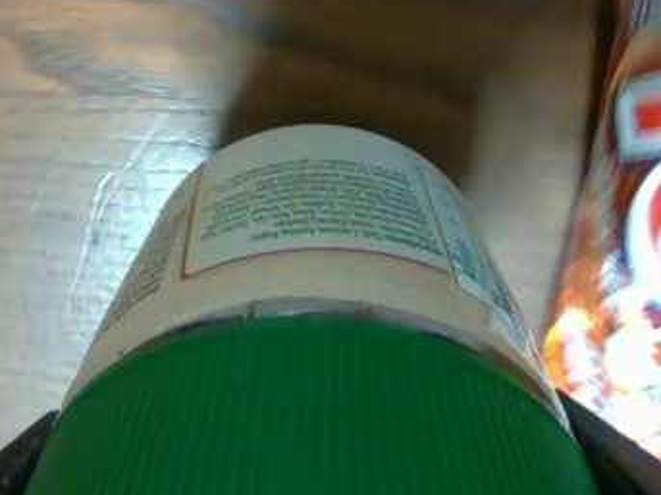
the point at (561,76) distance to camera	13 centimeters
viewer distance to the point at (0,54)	13 centimeters
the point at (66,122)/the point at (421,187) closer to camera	The point at (421,187)
